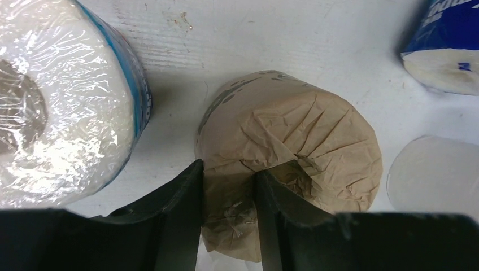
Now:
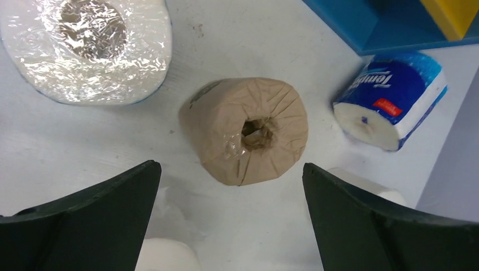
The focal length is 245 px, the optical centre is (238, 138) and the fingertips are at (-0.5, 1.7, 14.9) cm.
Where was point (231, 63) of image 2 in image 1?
[241, 51]
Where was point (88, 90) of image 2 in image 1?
[20, 200]
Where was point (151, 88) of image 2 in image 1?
[116, 159]
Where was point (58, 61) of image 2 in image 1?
out of view
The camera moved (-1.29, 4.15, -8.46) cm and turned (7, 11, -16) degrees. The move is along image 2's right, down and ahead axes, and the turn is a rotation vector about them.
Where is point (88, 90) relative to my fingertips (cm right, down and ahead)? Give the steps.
Match in image 1: (20, 200)
Lens distortion: small
Without the rotation = (20, 200) rotated by (-7, -11, 16) degrees = (-108, 163)
Shift in x = -108 - 88 = -196 px
Pixels from centre = -108 - 238 = -346 px
Depth = (focal length * move right - pixels from centre * move ahead) / shift = (245 * (-1.29) - (-346) * (-8.46)) / (-196) = (-316.05 - 2927.16) / (-196) = -3243.21 / (-196) = 16.5 cm
Right of the camera = (x - centre x) * depth / focal length = (88 - 238) * 16.5 / 245 = -10.1 cm
Down from the camera = (y - centre y) * depth / focal length = (90 - 138) * 16.5 / 245 = -3.2 cm
From the fingertips = (right, down, depth) - fingertips = (-10.1, -3.2, 16.5) - (-0.5, 1.7, 14.9) = (-9.6, -4.9, 1.6) cm
Between the fingers? no
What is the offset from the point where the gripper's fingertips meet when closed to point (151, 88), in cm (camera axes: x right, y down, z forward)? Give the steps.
Match in image 1: (116, 159)
Lens distortion: small
Without the rotation = (116, 159) rotated by (-7, -11, 16) degrees = (43, 147)
Shift in x = 43 - 151 = -108 px
Pixels from centre = 43 - 238 = -195 px
Depth = (focal length * move right - pixels from centre * move ahead) / shift = (245 * (-1.29) - (-195) * (-8.46)) / (-108) = (-316.05 - 1649.7) / (-108) = -1965.75 / (-108) = 18.2 cm
Right of the camera = (x - centre x) * depth / focal length = (151 - 238) * 18.2 / 245 = -6.5 cm
Down from the camera = (y - centre y) * depth / focal length = (88 - 138) * 18.2 / 245 = -3.7 cm
From the fingertips = (right, down, depth) - fingertips = (-6.5, -3.7, 18.2) - (-0.5, 1.7, 14.9) = (-6.0, -5.4, 3.3) cm
Between the fingers? no
